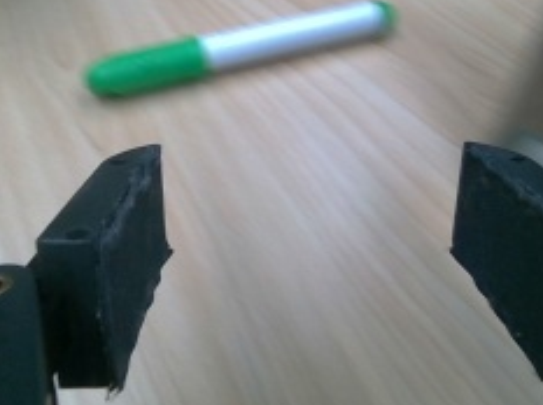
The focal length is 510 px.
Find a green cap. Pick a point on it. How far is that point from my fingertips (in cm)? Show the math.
Where the fingertips would meet: pixel (307, 171), depth ≈ 11.2 cm
Green cap: pixel (164, 66), depth ≈ 19.7 cm
Forward = object depth - fingertip depth = 19.7 - 11.2 = 8.5 cm
Right of the fingertips ≈ -4.9 cm
Down from the fingertips ≈ -3.6 cm
Distance = sqrt(forward^2 + right^2 + down^2) = sqrt(8.5^2 + (-4.9)^2 + (-3.6)^2) = 10.5 cm
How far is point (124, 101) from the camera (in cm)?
20.3
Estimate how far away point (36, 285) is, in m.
0.066
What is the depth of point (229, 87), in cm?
21.0
